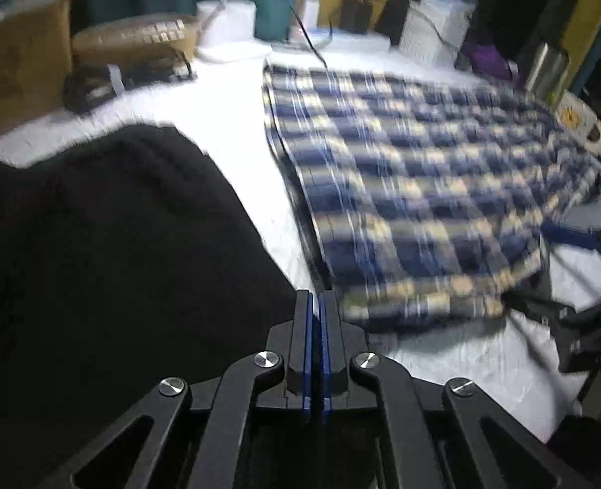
Could you check if the point at [425, 43] is closer to the camera than 20 cm?
No.
Checking: how far is the point at [333, 350] from my camera right now in centimetres? Number only.
8.6
How far off is the point at [496, 188] from whoever took this picture in centimetres? Number only.
23.0
Determine whether the point at [520, 359] or the point at [323, 110] is closer to the camera.
point at [520, 359]
Estimate the distance that separates the point at [425, 43] and the point at [323, 110]. [centimetres] Number only.
36.8
Which of the point at [153, 383] and the point at [463, 154] is at the front, depth-wise?
point at [153, 383]
